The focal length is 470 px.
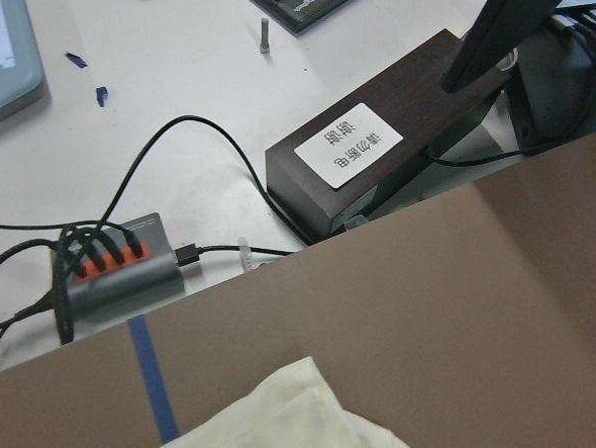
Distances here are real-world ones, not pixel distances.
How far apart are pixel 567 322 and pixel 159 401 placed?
25.2cm

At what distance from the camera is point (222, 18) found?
21.18 inches

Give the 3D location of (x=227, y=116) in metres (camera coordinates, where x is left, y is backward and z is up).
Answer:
(0.072, -0.478, 0.110)

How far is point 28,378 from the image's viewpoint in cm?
26.5

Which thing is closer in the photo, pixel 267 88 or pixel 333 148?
pixel 333 148

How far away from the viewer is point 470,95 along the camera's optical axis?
0.415 meters

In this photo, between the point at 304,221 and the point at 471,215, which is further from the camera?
the point at 304,221

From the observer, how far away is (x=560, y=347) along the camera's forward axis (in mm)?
286

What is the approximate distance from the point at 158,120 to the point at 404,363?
338 mm

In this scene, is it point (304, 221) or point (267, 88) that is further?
point (267, 88)

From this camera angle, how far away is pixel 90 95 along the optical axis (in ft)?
1.580

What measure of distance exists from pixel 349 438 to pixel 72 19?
52.4cm

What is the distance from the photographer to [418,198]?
0.449 meters

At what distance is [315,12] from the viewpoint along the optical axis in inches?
20.86

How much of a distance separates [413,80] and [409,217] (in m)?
0.164

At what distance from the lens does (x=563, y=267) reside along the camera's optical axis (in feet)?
1.015

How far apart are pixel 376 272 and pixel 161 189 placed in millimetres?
233

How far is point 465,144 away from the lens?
18.73 inches

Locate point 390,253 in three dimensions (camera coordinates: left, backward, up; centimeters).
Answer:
(-6.1, -30.8, -1.9)

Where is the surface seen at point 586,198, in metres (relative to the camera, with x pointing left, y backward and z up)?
(-0.208, -0.333, 0.018)

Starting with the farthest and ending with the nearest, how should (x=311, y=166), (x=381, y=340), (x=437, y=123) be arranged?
(x=437, y=123) → (x=311, y=166) → (x=381, y=340)

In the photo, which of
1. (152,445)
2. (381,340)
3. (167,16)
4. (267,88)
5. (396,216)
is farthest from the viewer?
(167,16)

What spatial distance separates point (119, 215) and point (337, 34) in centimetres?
31.6
